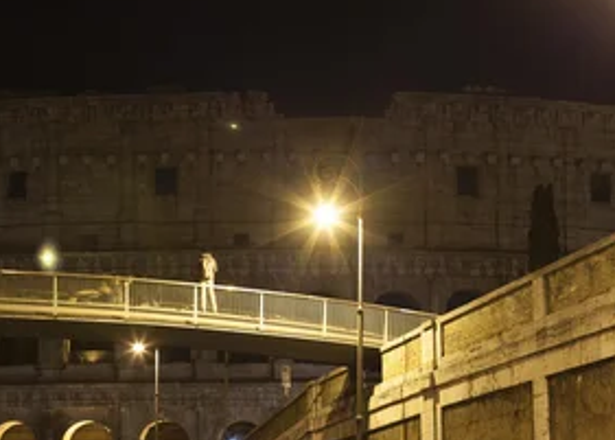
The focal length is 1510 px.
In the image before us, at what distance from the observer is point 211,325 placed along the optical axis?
2060 inches

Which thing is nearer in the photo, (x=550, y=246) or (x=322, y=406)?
(x=322, y=406)

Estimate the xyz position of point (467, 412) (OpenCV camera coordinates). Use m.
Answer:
(4.13, 4.99, 39.33)

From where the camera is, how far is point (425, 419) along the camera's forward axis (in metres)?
42.9

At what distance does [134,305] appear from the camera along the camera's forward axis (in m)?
51.3

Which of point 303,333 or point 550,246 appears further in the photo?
point 550,246

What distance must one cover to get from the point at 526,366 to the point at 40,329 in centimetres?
2266

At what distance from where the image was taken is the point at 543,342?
33.6 meters

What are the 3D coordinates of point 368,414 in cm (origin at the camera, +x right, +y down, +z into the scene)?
(200, 639, 4966)

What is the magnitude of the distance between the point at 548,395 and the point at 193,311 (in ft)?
68.1

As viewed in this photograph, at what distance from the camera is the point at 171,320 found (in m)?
51.6

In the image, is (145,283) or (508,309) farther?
(145,283)

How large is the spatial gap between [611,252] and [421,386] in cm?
1400

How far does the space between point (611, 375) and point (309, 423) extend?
26681 mm

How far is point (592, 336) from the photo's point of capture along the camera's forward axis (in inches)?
1216

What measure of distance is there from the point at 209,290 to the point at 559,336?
70.7 feet

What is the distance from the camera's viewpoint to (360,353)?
46.0m

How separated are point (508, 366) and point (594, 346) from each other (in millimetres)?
5340

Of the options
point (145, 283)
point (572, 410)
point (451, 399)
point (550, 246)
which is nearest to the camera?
point (572, 410)

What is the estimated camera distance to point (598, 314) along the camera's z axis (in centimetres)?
3048

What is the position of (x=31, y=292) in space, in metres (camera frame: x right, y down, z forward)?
(-9.35, 2.45, 50.92)

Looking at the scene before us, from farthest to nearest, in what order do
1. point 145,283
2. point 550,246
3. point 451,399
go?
1. point 550,246
2. point 145,283
3. point 451,399

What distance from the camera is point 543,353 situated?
33.7 m
